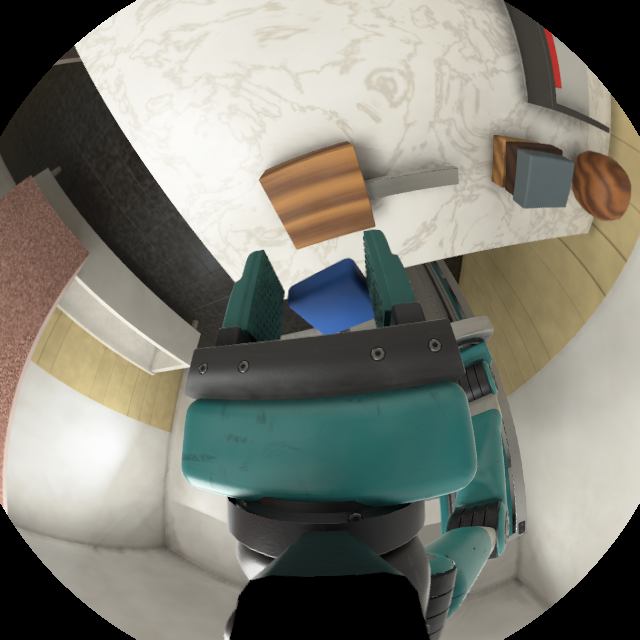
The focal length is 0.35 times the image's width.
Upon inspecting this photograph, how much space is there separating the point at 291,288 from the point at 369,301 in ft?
0.17

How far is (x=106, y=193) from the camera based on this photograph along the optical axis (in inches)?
33.70

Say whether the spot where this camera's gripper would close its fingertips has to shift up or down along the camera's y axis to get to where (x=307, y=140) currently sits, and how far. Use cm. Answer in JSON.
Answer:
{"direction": "up", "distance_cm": 24.1}

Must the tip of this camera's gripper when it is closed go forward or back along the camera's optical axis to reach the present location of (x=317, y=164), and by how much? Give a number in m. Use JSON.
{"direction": "forward", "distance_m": 0.123}

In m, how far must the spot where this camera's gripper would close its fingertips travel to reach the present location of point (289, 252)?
0.33

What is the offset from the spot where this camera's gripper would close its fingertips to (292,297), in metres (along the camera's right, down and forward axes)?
(-0.017, 0.019, 0.011)

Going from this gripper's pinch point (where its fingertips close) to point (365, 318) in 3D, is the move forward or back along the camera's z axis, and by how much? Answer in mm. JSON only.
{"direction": "forward", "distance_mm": 25}

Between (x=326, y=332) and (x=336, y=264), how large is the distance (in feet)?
0.18

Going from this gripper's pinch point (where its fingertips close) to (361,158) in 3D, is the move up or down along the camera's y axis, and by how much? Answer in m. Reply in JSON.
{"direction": "up", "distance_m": 0.225}

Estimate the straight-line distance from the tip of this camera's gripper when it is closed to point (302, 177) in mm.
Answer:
216

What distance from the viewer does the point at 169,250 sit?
1.36 m

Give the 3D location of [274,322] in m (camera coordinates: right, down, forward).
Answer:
(-0.025, 0.001, 0.120)

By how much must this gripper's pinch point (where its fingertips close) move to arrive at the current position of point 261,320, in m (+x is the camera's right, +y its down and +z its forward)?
(-0.027, 0.033, -0.026)

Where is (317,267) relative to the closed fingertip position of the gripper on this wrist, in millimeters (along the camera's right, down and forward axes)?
(-5, -81, 345)

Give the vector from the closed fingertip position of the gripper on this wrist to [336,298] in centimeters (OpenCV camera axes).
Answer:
(1.1, 2.0, 0.7)

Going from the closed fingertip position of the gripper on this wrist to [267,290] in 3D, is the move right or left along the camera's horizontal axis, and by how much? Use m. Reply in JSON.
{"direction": "left", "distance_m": 0.027}

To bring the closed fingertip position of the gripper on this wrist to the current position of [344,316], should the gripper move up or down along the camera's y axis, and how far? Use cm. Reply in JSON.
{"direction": "down", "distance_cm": 3.1}

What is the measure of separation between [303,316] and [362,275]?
4.7 cm

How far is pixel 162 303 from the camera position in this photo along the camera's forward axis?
1.60 metres

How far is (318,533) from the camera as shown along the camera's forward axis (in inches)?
1.18
